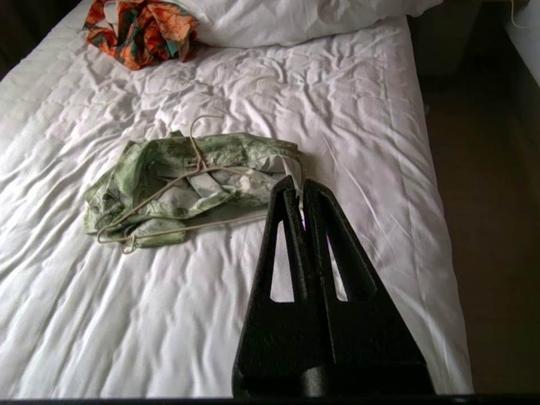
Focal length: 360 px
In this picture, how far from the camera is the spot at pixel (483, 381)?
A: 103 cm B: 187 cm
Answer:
A
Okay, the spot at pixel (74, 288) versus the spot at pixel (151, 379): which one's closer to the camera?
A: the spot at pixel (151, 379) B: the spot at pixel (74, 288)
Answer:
A
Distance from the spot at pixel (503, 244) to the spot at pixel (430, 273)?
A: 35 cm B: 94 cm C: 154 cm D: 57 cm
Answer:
B
